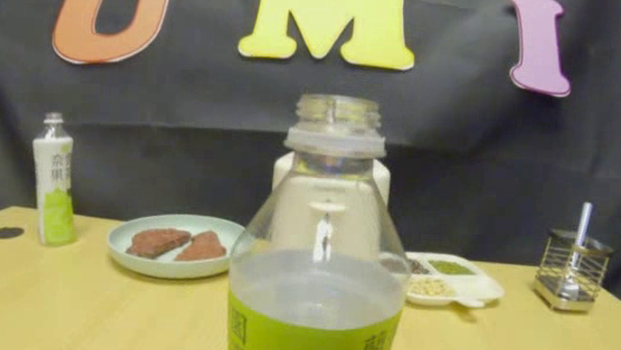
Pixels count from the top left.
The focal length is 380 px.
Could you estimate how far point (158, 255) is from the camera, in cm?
46.3 cm
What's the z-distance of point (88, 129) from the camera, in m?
0.666 m
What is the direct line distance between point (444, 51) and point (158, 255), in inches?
26.1 in
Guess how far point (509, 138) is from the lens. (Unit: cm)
69.8 cm
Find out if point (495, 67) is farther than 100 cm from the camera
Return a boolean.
false
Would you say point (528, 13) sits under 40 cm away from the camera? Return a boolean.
false
